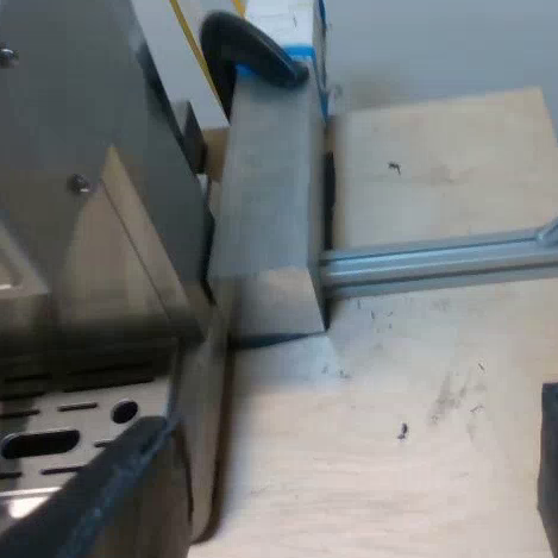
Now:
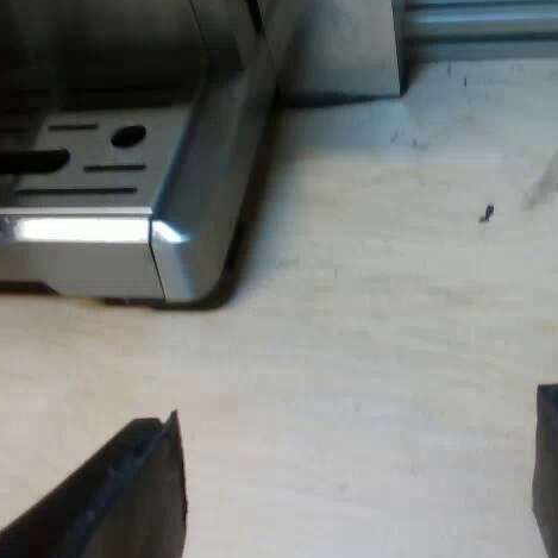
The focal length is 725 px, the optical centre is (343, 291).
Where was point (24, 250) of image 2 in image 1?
hidden
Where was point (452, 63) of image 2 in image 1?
[360, 299]
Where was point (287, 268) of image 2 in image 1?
[257, 496]
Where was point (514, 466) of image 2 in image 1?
out of view
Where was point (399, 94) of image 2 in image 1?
[324, 331]
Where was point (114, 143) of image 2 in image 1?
[114, 419]
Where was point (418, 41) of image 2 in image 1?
[332, 286]
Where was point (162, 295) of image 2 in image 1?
hidden
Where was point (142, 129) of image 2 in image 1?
[134, 404]
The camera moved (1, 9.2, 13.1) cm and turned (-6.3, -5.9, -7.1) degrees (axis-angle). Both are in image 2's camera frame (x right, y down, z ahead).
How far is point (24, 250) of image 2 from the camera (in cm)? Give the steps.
Match in image 1: hidden, so can't triangulate
Depth by eye ≈ 35.9 cm
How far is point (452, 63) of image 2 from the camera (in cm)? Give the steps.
Match in image 1: (360, 299)
Lens distortion: small
Corrected for the turn = (360, 299) rotated by (6.3, 5.9, 7.1) degrees = (439, 226)
Disparity in y = 226 - 63 = 163 px
Pixels from centre = 226 - 291 = -65 px
Depth = (focal length × move down - pixels from centre × move ahead) / disparity = (725 × 9.2 - (-65) × 13.1) / 163 = (6670 - (-851.5)) / 163 = 7521.5 / 163 = 46.1 cm
